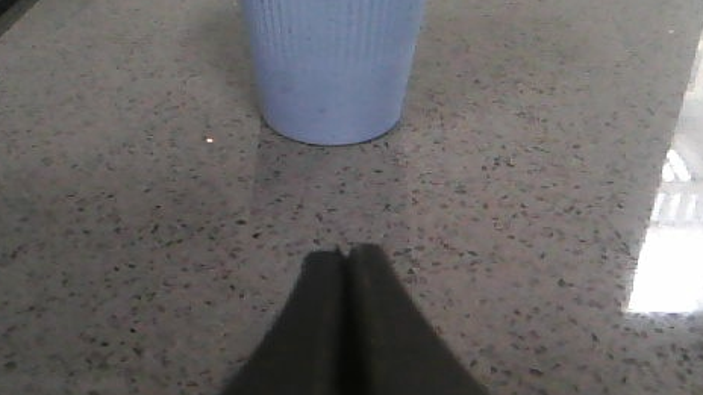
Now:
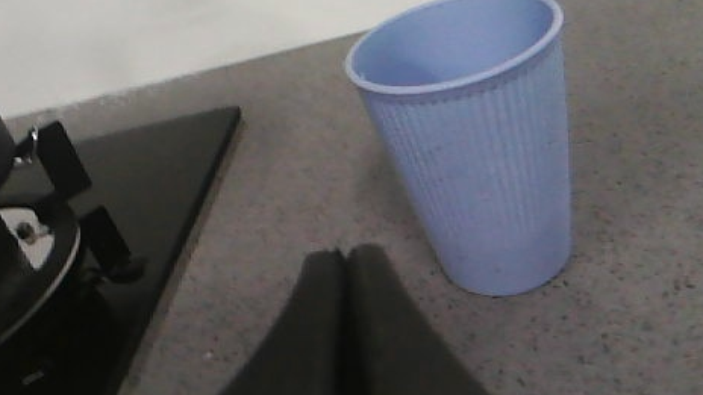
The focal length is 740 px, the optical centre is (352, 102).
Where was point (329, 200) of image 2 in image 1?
[151, 39]
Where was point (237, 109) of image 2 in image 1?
out of view
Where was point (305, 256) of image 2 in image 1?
[108, 80]
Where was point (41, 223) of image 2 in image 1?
out of view
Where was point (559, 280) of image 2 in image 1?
[381, 141]
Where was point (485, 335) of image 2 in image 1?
[291, 174]
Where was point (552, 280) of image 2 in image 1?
[374, 140]
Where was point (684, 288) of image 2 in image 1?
[503, 165]
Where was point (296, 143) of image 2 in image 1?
out of view
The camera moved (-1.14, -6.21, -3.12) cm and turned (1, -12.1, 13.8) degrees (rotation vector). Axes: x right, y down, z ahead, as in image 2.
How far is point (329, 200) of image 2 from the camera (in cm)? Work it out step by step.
Same point in image 1: (151, 39)
Lens distortion: small
With the camera's turn undone = (151, 39) rotated by (-1, 12.1, -13.8) degrees = (303, 83)
Parallax in y = 83 - 200 = -117 px
Pixels from centre = 83 - 102 = -19 px
Depth = (focal length * move down - pixels from centre * move ahead) / parallax = (740 * (-6.21) - (-19) * (-3.12)) / (-117) = (-4595.4 - 59.28) / (-117) = -4654.68 / (-117) = 39.8 cm
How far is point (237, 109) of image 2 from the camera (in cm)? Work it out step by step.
Same point in image 1: out of view, so can't triangulate
Depth by eye ≈ 51.3 cm
